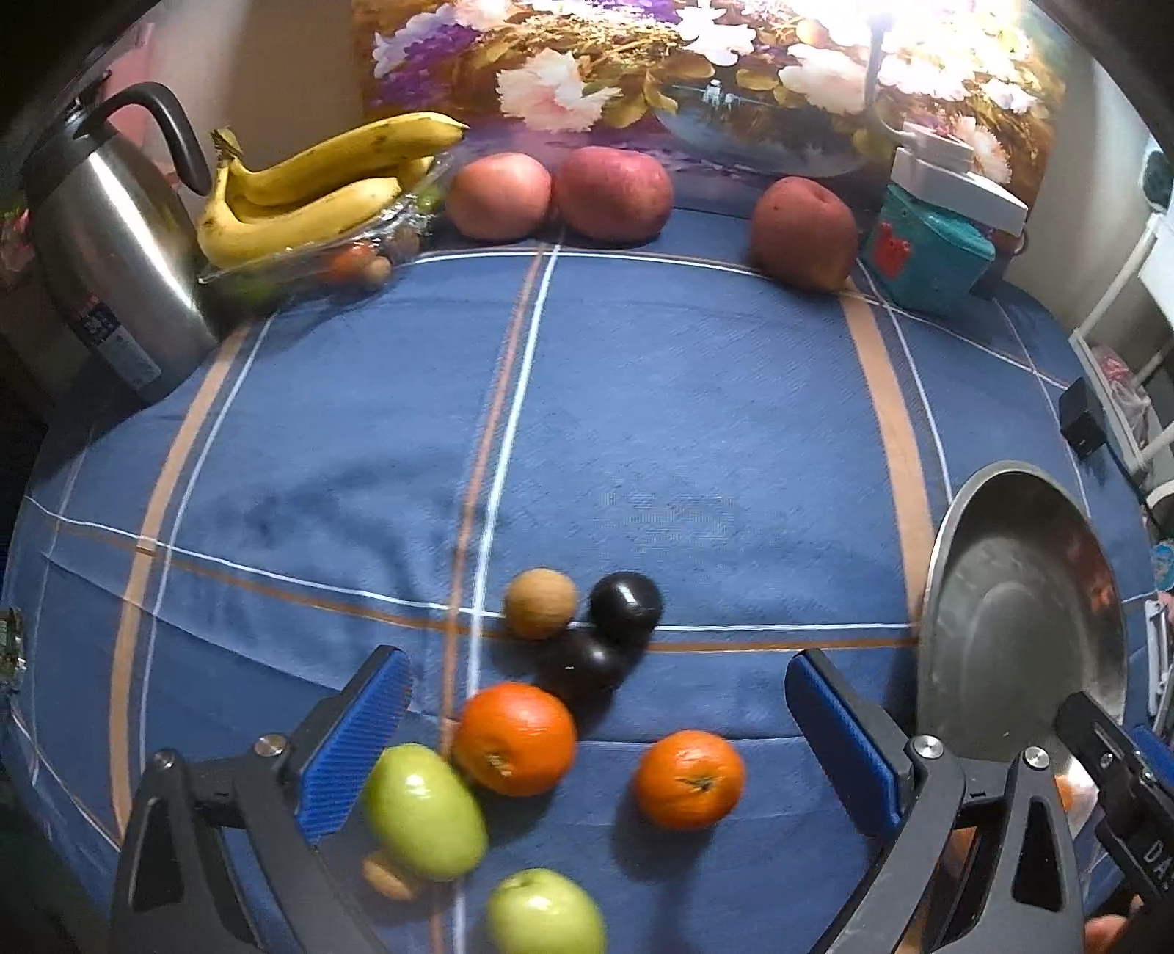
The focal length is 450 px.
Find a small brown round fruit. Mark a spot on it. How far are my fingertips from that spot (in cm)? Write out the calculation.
Where the fingertips would meet: pixel (593, 633), depth ≈ 13.1 cm
Small brown round fruit: pixel (539, 603), depth ≈ 15.2 cm
Ahead = object depth - fingertip depth = 15.2 - 13.1 = 2.1 cm
Right of the fingertips ≈ -1.8 cm
Down from the fingertips ≈ -0.5 cm
Straight-line distance = sqrt(ahead^2 + right^2 + down^2) = sqrt(2.1^2 + (-1.8)^2 + (-0.5)^2) = 2.8 cm
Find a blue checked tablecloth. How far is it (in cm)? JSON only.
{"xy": [660, 411], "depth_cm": 20.5}
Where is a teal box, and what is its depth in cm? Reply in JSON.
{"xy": [928, 253], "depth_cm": 20.8}
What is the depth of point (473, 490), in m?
0.19
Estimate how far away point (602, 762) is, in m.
0.15
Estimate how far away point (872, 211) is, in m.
0.25
